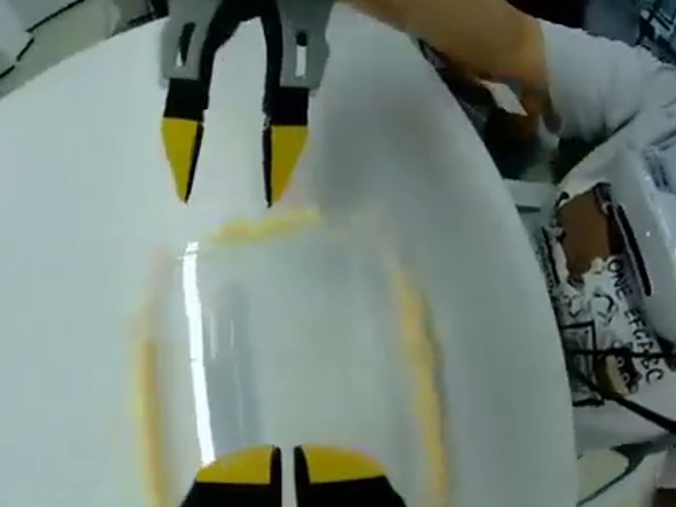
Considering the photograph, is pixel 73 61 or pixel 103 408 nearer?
pixel 103 408

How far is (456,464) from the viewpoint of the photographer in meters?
0.20

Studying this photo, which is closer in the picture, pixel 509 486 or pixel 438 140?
pixel 509 486

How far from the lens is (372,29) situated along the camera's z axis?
0.40 metres

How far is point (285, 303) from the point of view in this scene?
24.0 centimetres

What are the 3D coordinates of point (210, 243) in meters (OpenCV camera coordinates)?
(-0.101, -0.009, 0.257)

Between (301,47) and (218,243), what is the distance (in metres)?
0.16

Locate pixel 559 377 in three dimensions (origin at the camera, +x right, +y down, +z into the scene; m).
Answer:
(0.190, 0.094, 0.225)

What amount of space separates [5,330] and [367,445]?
361 mm

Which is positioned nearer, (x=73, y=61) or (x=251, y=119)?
(x=251, y=119)

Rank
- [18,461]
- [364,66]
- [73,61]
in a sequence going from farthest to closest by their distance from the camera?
[73,61] > [364,66] > [18,461]

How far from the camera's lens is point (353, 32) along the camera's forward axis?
0.40m

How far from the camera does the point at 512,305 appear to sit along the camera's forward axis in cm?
24.7

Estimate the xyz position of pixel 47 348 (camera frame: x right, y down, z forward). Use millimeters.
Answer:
(-255, 80, 210)

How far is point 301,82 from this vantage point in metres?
0.17

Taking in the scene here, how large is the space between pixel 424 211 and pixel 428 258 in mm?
42

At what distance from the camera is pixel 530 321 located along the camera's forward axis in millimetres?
243

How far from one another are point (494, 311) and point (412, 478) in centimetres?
13.9

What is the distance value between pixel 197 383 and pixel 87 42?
300.7 centimetres

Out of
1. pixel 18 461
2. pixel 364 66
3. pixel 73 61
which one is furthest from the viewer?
pixel 73 61

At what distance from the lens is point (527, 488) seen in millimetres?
188

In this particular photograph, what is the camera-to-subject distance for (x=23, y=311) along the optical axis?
0.727 ft

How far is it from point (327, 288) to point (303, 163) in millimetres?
117
